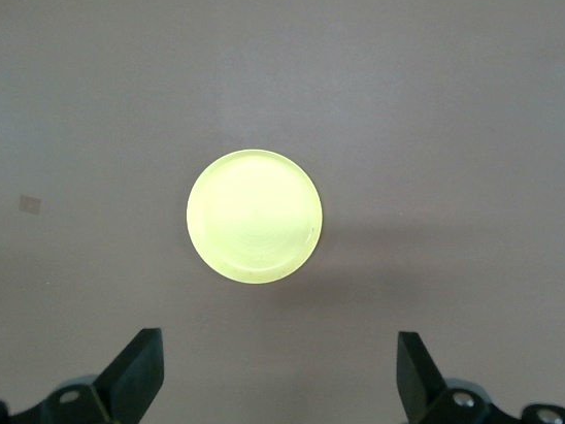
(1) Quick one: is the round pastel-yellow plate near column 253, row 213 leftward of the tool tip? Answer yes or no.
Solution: Yes
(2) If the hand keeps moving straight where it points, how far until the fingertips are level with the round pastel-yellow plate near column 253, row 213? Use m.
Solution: 0.40 m
